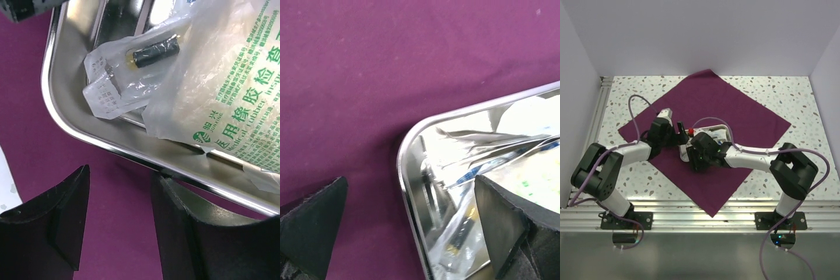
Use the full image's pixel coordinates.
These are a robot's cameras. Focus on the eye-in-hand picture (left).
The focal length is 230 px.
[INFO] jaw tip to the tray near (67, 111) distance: 5 cm
